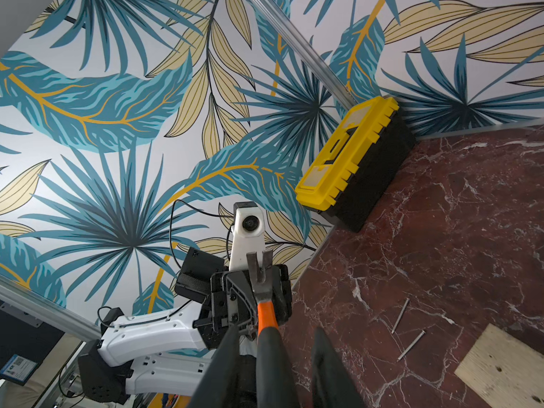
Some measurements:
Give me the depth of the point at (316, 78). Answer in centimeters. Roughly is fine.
It's 81 cm away.
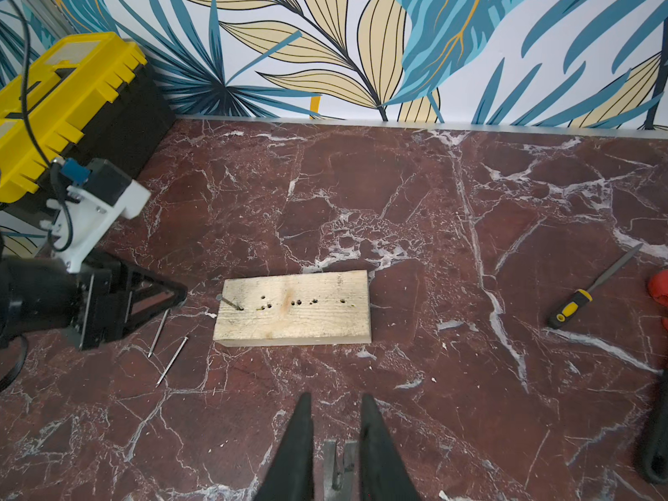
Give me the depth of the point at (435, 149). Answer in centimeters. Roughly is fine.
It's 50 cm away.
